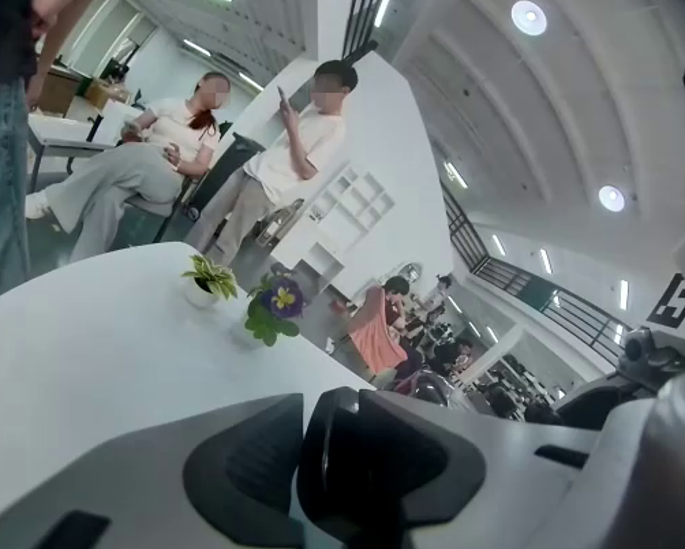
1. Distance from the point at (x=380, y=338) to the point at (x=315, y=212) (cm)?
226.7
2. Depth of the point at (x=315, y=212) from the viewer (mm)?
3290
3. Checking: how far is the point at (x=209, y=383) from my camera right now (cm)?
21.6
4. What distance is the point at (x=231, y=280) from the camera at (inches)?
12.3
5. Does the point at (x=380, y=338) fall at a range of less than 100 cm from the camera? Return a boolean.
false
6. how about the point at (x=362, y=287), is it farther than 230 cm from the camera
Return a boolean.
true
